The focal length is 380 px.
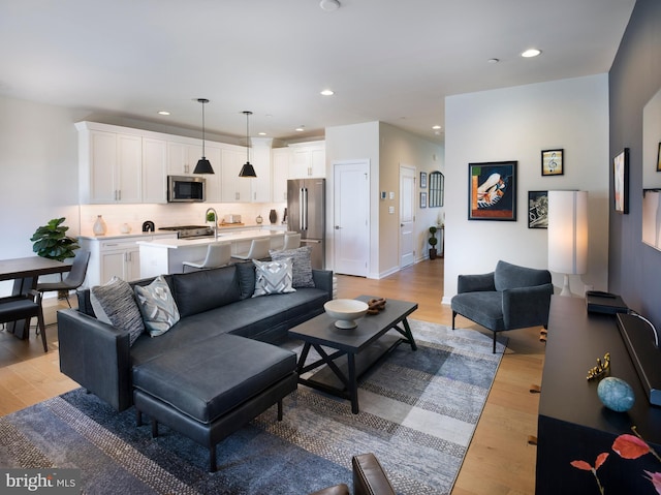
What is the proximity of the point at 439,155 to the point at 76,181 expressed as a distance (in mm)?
7838

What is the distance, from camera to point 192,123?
22.3 ft

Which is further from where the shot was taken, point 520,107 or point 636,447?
point 520,107

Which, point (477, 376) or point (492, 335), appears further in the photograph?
point (492, 335)

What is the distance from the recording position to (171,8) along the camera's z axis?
2.79 meters

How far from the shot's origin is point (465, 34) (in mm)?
3236

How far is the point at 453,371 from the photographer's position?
3.21 m

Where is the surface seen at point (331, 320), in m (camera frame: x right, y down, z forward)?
(0.00, 0.60, 3.10)

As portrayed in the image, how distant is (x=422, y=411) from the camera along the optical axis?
8.50ft

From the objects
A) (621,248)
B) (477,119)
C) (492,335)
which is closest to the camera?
(621,248)

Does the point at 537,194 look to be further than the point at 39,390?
Yes

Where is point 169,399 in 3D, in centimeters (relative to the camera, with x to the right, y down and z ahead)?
(-88, 83, 209)

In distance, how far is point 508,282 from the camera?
13.6 feet

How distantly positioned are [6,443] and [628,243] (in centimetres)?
454

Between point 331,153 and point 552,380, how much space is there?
628cm

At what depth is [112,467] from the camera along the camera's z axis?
2031 millimetres

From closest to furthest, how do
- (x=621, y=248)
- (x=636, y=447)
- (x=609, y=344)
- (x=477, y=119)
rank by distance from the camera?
(x=636, y=447) → (x=609, y=344) → (x=621, y=248) → (x=477, y=119)

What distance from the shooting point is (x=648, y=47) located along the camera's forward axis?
2.43 metres

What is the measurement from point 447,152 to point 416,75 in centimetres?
122

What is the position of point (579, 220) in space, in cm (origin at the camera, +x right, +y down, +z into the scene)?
(250, -27, 382)

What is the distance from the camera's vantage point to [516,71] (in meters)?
4.12

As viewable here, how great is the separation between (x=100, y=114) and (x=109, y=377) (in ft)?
16.9

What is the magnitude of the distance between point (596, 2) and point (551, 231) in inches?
80.9
